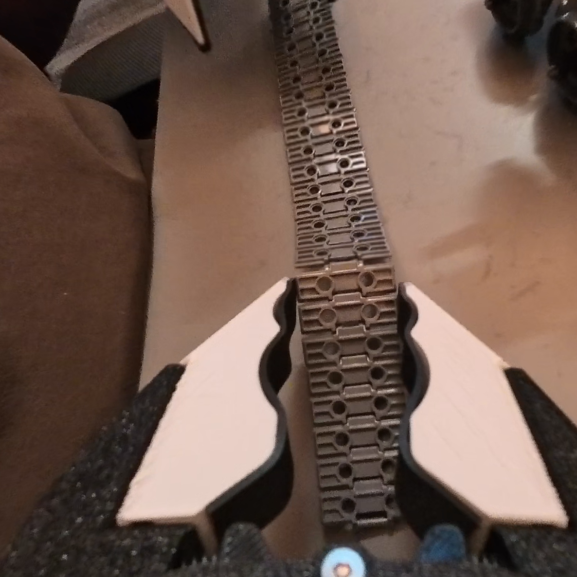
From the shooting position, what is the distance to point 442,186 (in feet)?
0.56

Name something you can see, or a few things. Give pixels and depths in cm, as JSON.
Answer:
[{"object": "track strip", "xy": [329, 158], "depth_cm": 19.5}]

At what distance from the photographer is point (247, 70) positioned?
10.13 inches

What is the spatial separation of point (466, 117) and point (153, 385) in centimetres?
17.1

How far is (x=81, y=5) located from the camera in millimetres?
2131

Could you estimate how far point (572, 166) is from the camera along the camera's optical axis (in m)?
0.14

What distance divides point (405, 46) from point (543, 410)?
199 millimetres

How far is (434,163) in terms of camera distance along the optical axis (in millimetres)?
176

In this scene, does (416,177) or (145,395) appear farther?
(416,177)

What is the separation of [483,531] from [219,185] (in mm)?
217

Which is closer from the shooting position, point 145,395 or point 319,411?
point 145,395

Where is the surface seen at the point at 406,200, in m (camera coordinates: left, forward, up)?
(-0.056, 0.176, 0.040)

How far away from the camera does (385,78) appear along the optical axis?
205 mm

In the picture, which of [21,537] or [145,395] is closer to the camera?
[21,537]

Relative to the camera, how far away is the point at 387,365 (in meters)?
0.14

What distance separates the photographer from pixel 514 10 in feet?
0.53

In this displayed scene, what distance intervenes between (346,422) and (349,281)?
55mm

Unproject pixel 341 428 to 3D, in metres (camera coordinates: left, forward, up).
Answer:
(-0.021, 0.141, -0.053)
